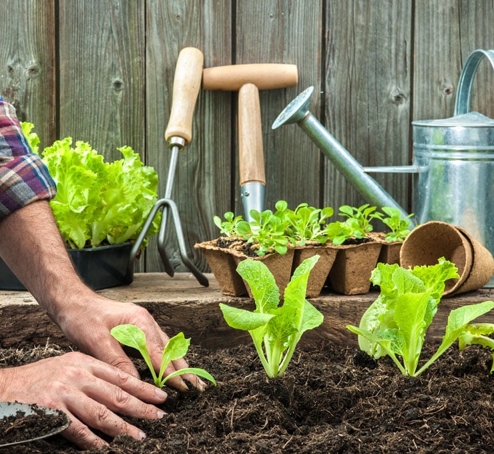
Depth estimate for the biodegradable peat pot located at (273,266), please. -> 1.21 m
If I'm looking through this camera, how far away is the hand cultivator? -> 1.36 m
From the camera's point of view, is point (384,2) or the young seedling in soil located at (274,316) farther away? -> Point (384,2)
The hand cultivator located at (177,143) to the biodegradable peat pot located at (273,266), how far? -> 0.25 m
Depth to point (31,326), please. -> 1.20 m
